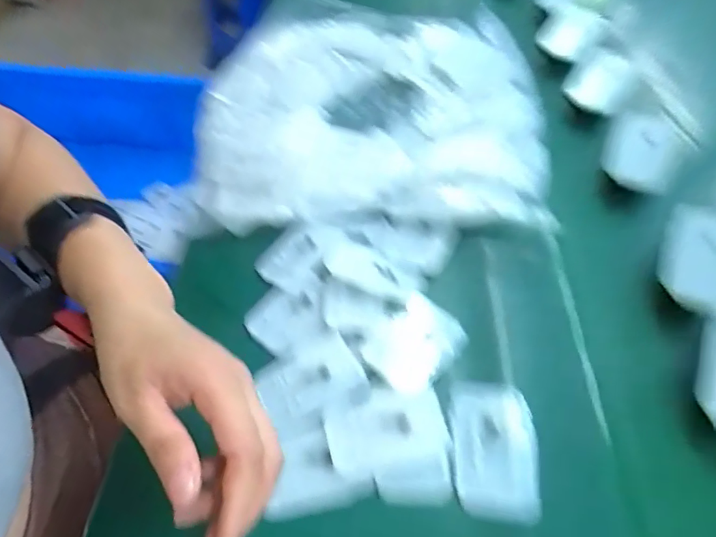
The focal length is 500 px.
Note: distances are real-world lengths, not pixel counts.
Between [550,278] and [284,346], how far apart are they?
205mm

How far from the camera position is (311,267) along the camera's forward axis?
391 mm

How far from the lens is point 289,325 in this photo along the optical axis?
1.173ft

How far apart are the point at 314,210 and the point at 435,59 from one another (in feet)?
0.834

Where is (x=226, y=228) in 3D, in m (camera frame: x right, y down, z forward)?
(-0.112, -0.034, 0.409)

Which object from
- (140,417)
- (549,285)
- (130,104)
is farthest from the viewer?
(130,104)

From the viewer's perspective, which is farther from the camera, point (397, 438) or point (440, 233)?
point (440, 233)

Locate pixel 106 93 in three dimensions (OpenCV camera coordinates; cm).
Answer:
(-42.0, -29.2, 77.3)

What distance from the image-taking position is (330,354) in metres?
0.338

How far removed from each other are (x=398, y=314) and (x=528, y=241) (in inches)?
4.47

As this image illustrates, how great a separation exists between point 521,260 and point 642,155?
0.479 ft

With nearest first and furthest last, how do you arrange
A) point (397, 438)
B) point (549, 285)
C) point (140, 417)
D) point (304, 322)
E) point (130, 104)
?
1. point (140, 417)
2. point (397, 438)
3. point (304, 322)
4. point (549, 285)
5. point (130, 104)

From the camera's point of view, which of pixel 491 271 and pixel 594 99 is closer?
pixel 491 271

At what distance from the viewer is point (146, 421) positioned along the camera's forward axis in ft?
0.700

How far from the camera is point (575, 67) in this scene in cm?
52.2

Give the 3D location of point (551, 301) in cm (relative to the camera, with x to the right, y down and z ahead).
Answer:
(14.3, 2.5, 40.2)

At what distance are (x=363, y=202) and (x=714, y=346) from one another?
246 mm

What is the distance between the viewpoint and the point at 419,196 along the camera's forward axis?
0.408 meters

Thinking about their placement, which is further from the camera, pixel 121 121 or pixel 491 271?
pixel 121 121

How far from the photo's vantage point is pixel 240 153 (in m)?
0.430

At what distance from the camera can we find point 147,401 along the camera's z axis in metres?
0.216

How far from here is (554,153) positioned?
1.688ft

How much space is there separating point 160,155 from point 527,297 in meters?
0.647
